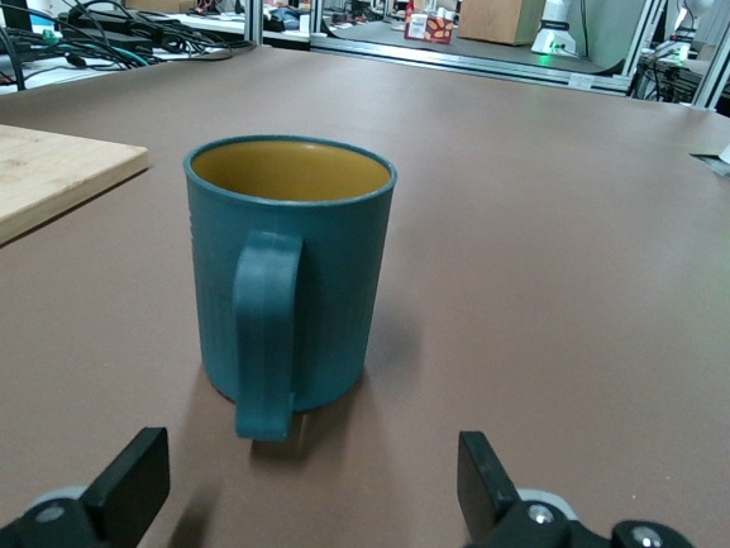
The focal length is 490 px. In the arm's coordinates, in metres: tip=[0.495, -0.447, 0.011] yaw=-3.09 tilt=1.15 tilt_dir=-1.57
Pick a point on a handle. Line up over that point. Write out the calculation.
Handle: at (265, 280)
Spot straight below the gripper: (312, 481)
Error right in the image ~ -0.019 m
Error up in the image ~ 0.010 m
Image right, in the arm's axes = (cos(yaw), sin(yaw)) = (cos(-3.09), sin(-3.09)) = (-0.999, -0.052)
Image up, in the arm's axes = (-sin(yaw), cos(yaw)) = (0.052, -0.999)
Move = error right * image right + error up * image up = -0.019 * (-0.999, -0.052) + 0.010 * (0.052, -0.999) = (0.020, -0.009) m
Target = tip + move = (0.495, -0.447) + (0.020, -0.009) = (0.515, -0.456) m
Distance to move = sqrt(0.020**2 + (-0.009)**2) = 0.022 m
Already lined up (within 0.02 m)? 0.022 >= 0.02, so no
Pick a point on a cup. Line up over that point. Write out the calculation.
Cup: at (290, 210)
Spot straight below the gripper: (312, 481)
Error right in the image ~ -0.013 m
Error up in the image ~ 0.032 m
Image right, in the arm's axes = (cos(yaw), sin(yaw)) = (cos(-3.09), sin(-3.09)) = (-0.999, -0.052)
Image up, in the arm's axes = (-sin(yaw), cos(yaw)) = (0.052, -0.999)
Move = error right * image right + error up * image up = -0.013 * (-0.999, -0.052) + 0.032 * (0.052, -0.999) = (0.015, -0.031) m
Target = tip + move = (0.495, -0.447) + (0.015, -0.031) = (0.510, -0.478) m
Distance to move = sqrt(0.015**2 + (-0.031)**2) = 0.034 m
Already lined up (within 0.02 m)? 0.034 >= 0.02, so no
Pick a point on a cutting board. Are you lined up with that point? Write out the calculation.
Cutting board: at (23, 177)
Spot straight below the gripper: (312, 481)
Error right in the image ~ -0.220 m
Error up in the image ~ 0.220 m
Image right, in the arm's axes = (cos(yaw), sin(yaw)) = (cos(-3.09), sin(-3.09)) = (-0.999, -0.052)
Image up, in the arm's axes = (-sin(yaw), cos(yaw)) = (0.052, -0.999)
Move = error right * image right + error up * image up = -0.220 * (-0.999, -0.052) + 0.220 * (0.052, -0.999) = (0.231, -0.208) m
Target = tip + move = (0.495, -0.447) + (0.231, -0.208) = (0.726, -0.655) m
Distance to move = sqrt(0.231**2 + (-0.208)**2) = 0.311 m
Lined up (within 0.02 m)? 0.311 >= 0.02, so no
